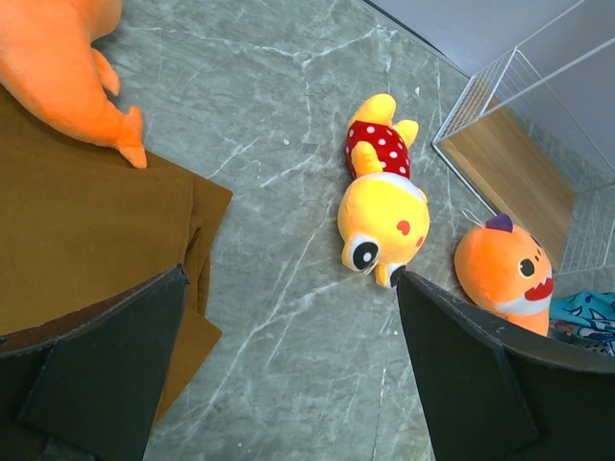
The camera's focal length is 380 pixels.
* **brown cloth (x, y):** (86, 240)
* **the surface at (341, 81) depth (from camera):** 19.4 inches
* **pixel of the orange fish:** (58, 58)
